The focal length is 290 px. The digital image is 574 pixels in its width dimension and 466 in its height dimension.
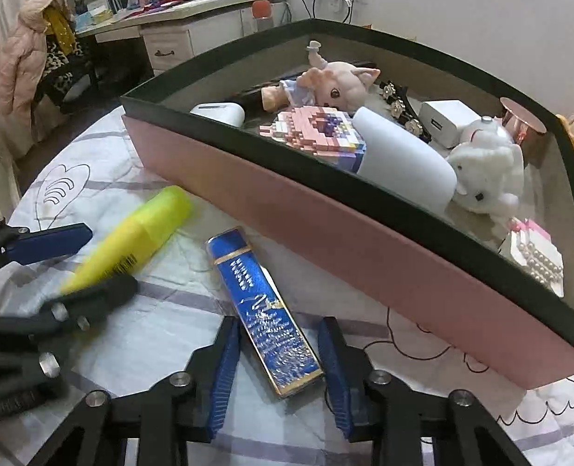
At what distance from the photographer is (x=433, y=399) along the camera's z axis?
6.4 cm

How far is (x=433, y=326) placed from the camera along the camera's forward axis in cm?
11.1

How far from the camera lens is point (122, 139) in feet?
0.68

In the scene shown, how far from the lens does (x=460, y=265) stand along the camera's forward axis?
3.19 inches

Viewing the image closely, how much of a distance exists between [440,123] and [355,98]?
72mm

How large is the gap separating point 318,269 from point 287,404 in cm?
6.4

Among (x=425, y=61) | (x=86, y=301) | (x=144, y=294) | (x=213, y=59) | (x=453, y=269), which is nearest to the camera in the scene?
(x=453, y=269)

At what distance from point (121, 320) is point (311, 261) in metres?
0.10

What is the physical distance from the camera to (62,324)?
0.09m

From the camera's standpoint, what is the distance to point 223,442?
0.09 m

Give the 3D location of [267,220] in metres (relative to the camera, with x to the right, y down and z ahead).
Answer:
(-0.009, -0.006, 0.134)

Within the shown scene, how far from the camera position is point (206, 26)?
2.530 ft

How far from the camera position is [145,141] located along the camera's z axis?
0.15 metres

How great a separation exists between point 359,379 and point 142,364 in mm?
92

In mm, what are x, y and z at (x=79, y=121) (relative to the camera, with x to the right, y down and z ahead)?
(-1518, -865, 1603)

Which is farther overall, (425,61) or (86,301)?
(425,61)

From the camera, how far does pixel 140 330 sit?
115 mm

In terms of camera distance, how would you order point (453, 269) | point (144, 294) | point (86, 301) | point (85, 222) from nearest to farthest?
point (453, 269), point (86, 301), point (144, 294), point (85, 222)

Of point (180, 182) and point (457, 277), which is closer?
point (457, 277)

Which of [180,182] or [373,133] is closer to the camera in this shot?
[373,133]

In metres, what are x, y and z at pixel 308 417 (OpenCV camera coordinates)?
(0.009, 0.072, 0.095)

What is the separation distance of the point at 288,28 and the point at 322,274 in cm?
24.6

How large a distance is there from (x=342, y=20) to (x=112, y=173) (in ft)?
3.71
